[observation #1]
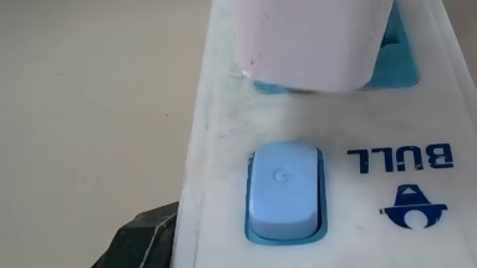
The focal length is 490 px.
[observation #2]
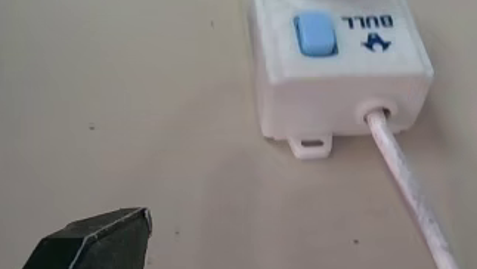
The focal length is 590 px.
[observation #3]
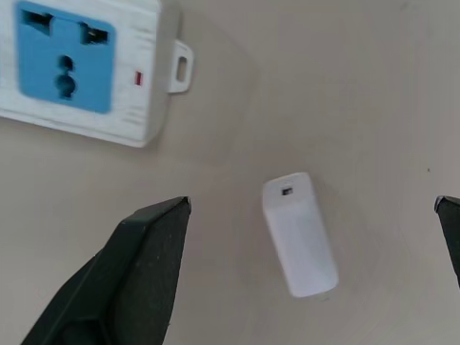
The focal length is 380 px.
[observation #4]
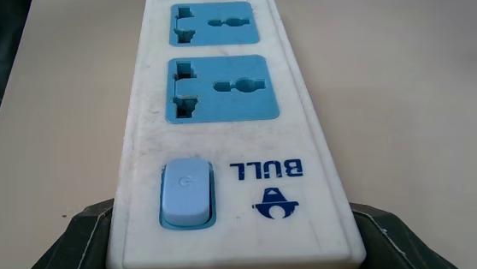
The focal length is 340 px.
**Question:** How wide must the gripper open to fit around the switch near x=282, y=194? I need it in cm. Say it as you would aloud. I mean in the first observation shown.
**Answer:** One centimetre.

